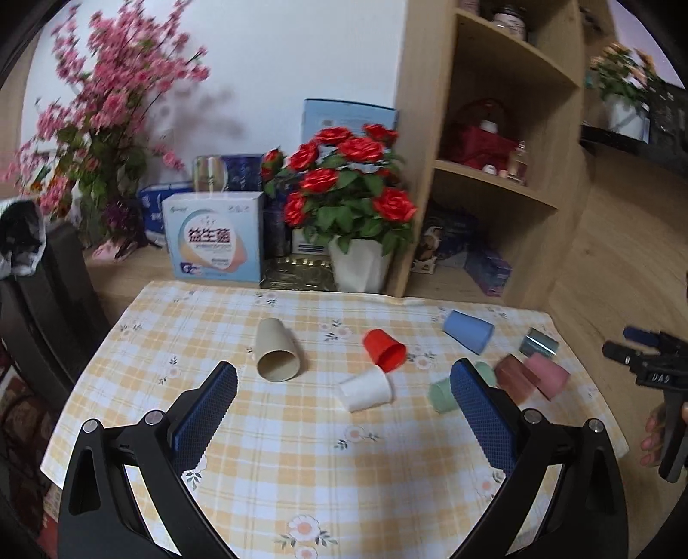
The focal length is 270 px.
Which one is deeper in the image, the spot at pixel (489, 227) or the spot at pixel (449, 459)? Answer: The spot at pixel (489, 227).
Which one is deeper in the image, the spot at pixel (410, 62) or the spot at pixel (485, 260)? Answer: The spot at pixel (485, 260).
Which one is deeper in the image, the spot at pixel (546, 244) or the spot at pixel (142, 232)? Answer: The spot at pixel (142, 232).
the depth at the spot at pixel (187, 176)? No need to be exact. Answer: 79 centimetres.
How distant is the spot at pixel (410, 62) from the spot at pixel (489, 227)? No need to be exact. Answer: 64 centimetres.
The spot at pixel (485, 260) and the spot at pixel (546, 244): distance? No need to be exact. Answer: 24 centimetres.
